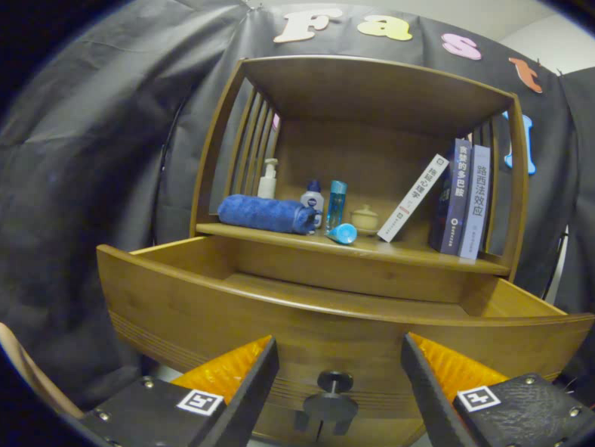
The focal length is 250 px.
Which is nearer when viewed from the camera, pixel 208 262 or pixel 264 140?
pixel 208 262

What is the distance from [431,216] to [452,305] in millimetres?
313

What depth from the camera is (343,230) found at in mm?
355

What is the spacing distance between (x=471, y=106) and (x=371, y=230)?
0.410 meters

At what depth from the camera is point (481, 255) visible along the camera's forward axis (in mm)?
375

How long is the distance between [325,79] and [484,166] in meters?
0.377

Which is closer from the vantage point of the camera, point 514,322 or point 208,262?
point 514,322

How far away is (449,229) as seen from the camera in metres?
0.402

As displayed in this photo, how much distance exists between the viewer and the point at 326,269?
18.17 inches

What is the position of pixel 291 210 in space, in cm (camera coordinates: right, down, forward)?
(-1.1, -2.5, 42.0)

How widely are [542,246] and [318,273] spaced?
0.849 metres

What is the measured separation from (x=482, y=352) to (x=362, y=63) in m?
0.505

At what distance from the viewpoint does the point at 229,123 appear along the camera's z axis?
75.3 centimetres

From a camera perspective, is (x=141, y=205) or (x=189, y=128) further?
(x=189, y=128)

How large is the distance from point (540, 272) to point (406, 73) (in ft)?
3.019

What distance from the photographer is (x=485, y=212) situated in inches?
14.81

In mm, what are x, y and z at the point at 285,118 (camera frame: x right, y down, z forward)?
(-48, -364, 689)

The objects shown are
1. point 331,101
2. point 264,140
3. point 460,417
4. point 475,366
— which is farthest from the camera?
point 264,140

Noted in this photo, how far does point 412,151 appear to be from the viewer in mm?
627

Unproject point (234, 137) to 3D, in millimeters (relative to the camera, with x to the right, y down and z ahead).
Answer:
(-215, -322, 749)

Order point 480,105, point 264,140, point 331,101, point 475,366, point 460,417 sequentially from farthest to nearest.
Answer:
point 264,140, point 331,101, point 480,105, point 475,366, point 460,417

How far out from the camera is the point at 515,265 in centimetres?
27.5

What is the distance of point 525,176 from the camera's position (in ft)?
0.874
